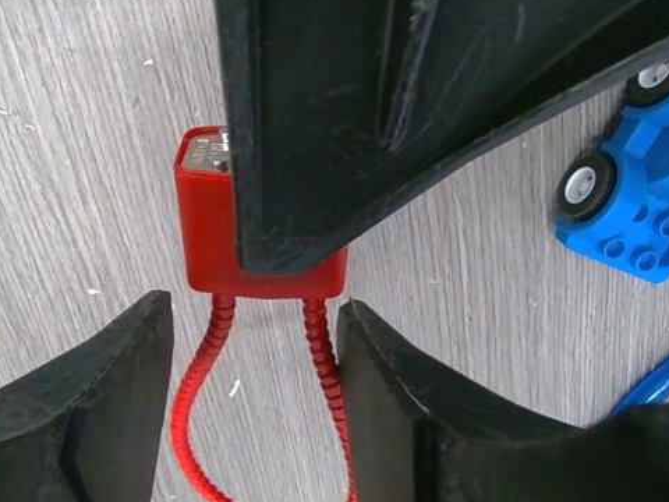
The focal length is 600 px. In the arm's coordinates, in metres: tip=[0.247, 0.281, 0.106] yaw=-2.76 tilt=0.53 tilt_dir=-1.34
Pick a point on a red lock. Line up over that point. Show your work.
Red lock: pixel (219, 278)
Going straight down, the gripper lands at: (237, 198)
Error right in the picture ~ -0.008 m
Error up in the picture ~ 0.018 m (measured parallel to the ground, though from here the point appears below the landing spot)
Picture right, in the arm's axes = (cos(yaw), sin(yaw)) = (cos(-2.76), sin(-2.76)) = (-0.928, -0.372)
Picture up, in the arm's axes = (-sin(yaw), cos(yaw)) = (0.372, -0.928)
Move = error right * picture right + error up * picture up = -0.008 * (-0.928, -0.372) + 0.018 * (0.372, -0.928) = (0.014, -0.014) m
Goal = tip + move = (0.247, 0.281) + (0.014, -0.014) = (0.261, 0.267) m
Distance to move = sqrt(0.014**2 + (-0.014)**2) = 0.01980 m
Lined up before moving (within 0.02 m)? 0.01980 < 0.02, so yes
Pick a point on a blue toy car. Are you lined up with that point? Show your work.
Blue toy car: pixel (629, 223)
Going straight down, the gripper lands at: (237, 198)
Error right in the picture ~ 0.149 m
Error up in the picture ~ -0.006 m
Picture right, in the arm's axes = (cos(yaw), sin(yaw)) = (cos(-2.76), sin(-2.76)) = (-0.928, -0.372)
Picture up, in the arm's axes = (-sin(yaw), cos(yaw)) = (0.372, -0.928)
Move = error right * picture right + error up * picture up = 0.149 * (-0.928, -0.372) + (-0.006) * (0.372, -0.928) = (-0.141, -0.050) m
Goal = tip + move = (0.247, 0.281) + (-0.141, -0.050) = (0.106, 0.231) m
Distance to move = sqrt((-0.141)**2 + (-0.050)**2) = 0.150 m
Lined up (within 0.02 m)? 0.150 >= 0.02, so no
